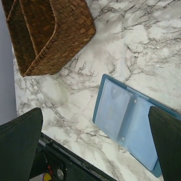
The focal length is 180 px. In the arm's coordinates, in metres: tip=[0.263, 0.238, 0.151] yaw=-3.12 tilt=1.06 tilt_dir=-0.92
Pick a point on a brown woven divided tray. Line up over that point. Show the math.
Brown woven divided tray: pixel (55, 17)
Going straight down, the gripper lands at: (171, 95)
Error right in the picture ≈ -0.144 m
Error up in the picture ≈ 0.115 m
Picture right, in the arm's axes = (cos(yaw), sin(yaw)) = (cos(-3.12), sin(-3.12)) = (-1.000, -0.022)
Picture up, in the arm's axes = (-sin(yaw), cos(yaw)) = (0.022, -1.000)
Move = error right × picture right + error up × picture up = -0.144 × (-1.000, -0.022) + 0.115 × (0.022, -1.000) = (0.147, -0.112) m
Goal = tip + move = (0.263, 0.238) + (0.147, -0.112) = (0.410, 0.126) m
Distance to move = √(0.147² + (-0.112)²) = 0.185 m
Already lined up (within 0.02 m)? 0.185 ≥ 0.02, so no
